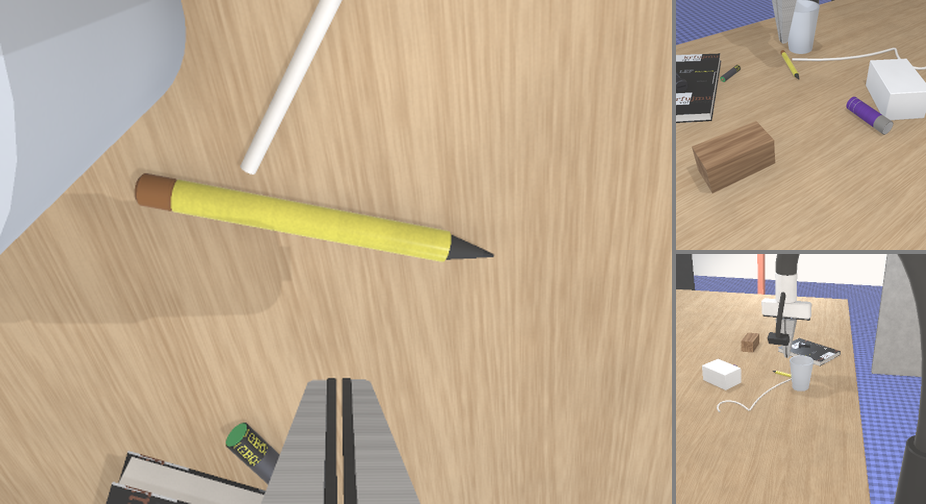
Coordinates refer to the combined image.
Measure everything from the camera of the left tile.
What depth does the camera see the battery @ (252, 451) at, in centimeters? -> Approximately 16.9 cm
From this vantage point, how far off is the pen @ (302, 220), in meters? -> Approximately 0.128 m
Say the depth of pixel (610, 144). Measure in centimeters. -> Approximately 12.5 cm
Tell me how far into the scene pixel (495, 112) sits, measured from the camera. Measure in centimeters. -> Approximately 12.2 cm
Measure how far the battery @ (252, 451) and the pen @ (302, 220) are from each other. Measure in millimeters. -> Approximately 92 mm
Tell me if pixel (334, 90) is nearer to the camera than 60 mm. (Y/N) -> N
